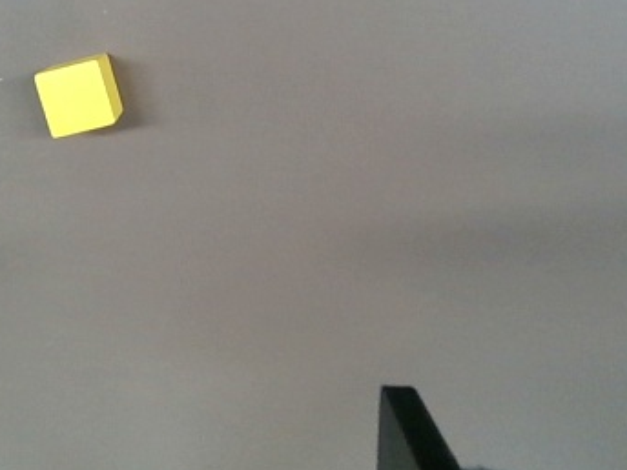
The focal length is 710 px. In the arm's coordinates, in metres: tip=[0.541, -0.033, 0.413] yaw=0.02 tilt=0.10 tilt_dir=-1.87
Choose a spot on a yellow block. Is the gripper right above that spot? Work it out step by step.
Yellow block: at (77, 90)
Spot straight below the gripper: (222, 114)
Offset right in the image ≈ -0.103 m
Offset up in the image ≈ 0.028 m
Image right, in the arm's axes = (cos(yaw), sin(yaw)) = (cos(0.02), sin(0.02)) = (1.000, 0.020)
Image up, in the arm's axes = (-sin(yaw), cos(yaw)) = (-0.020, 1.000)
Move = offset right × image right + offset up × image up = -0.103 × (1.000, 0.020) + 0.028 × (-0.020, 1.000) = (-0.104, 0.026) m
Goal = tip + move = (0.541, -0.033) + (-0.104, 0.026) = (0.437, -0.007) m
Distance to move = √((-0.104)² + 0.026²) = 0.107 m
Lined up (within 0.02 m)? 0.107 ≥ 0.02, so no
